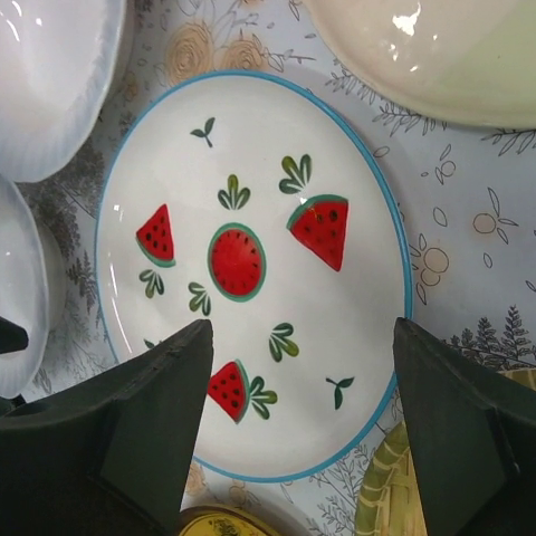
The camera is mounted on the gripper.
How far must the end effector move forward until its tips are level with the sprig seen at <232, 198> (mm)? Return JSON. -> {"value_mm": 94}
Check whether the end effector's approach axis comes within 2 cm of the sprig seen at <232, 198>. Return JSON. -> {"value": false}
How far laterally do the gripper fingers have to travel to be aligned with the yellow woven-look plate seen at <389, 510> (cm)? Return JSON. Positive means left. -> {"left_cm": -3.7}
